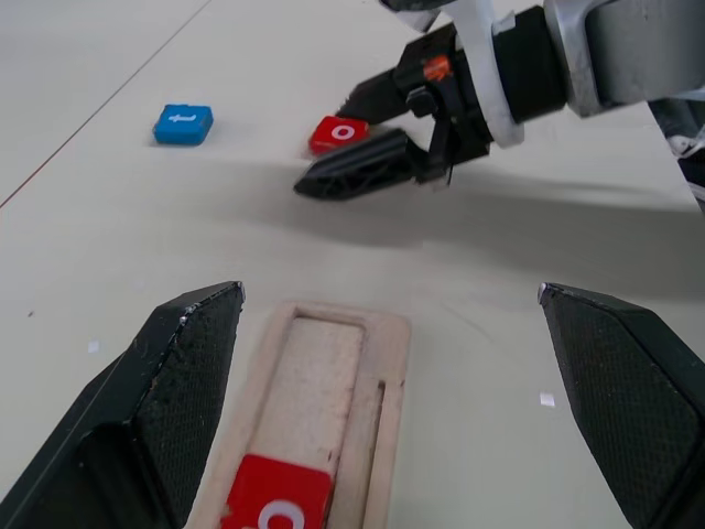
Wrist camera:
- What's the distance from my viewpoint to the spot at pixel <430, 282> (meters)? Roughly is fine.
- 0.20 meters
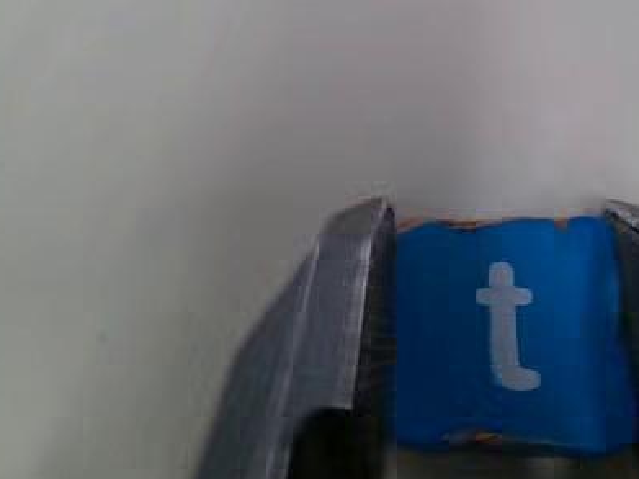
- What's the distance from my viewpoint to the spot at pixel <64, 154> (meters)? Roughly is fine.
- 0.12 meters
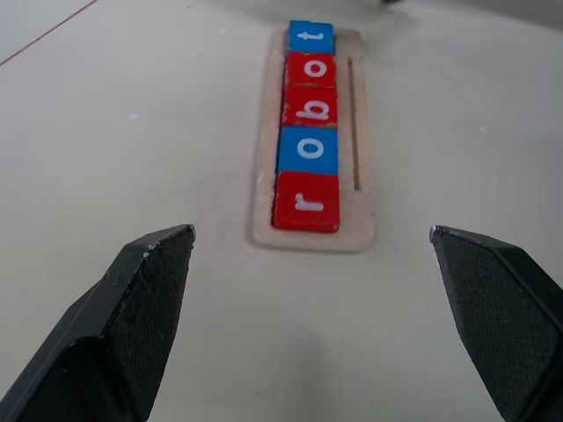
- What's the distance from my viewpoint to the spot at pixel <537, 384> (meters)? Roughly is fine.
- 0.06 meters
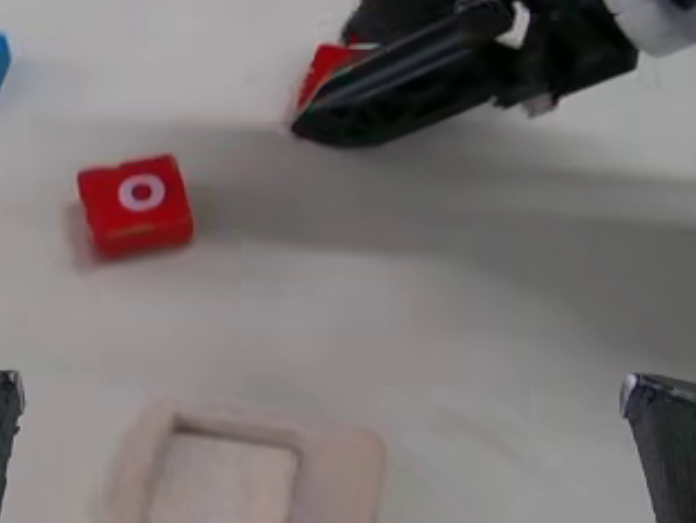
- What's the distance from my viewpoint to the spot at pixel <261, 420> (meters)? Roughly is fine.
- 0.21 meters
